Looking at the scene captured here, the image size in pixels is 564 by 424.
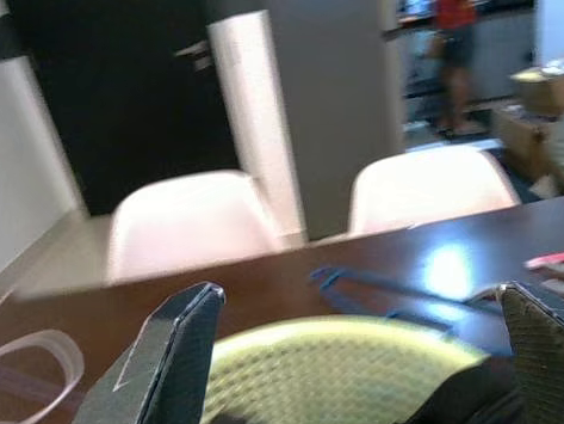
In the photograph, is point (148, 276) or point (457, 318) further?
point (148, 276)

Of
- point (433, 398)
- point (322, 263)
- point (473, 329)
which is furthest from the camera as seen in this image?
point (322, 263)

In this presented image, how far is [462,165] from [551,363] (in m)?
0.868

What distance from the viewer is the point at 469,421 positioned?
29.4cm

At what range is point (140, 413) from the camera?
0.067 m

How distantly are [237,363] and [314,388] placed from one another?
6.6 centimetres

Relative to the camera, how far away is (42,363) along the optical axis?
2.029 ft

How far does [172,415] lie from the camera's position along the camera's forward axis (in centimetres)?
7.6

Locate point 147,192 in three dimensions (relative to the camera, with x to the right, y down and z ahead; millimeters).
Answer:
(-251, -35, 928)

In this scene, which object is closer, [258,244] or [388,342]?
[388,342]

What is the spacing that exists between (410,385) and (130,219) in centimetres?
68.2

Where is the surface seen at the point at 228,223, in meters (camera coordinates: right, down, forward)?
(-0.097, 0.022, 0.895)

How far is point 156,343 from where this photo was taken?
8.0 centimetres

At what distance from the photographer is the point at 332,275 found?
687 millimetres

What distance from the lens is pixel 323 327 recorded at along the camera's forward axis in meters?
0.392

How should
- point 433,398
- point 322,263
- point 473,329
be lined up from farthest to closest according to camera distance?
1. point 322,263
2. point 473,329
3. point 433,398

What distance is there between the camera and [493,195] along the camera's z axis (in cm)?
85.4

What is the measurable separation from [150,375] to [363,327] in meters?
0.322

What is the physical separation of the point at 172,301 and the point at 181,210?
2.722 feet

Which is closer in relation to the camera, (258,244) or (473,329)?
(473,329)

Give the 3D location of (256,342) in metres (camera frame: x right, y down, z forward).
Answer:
(-0.021, 0.109, 0.403)

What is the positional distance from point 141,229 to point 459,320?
1.965 feet

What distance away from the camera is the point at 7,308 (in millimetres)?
798
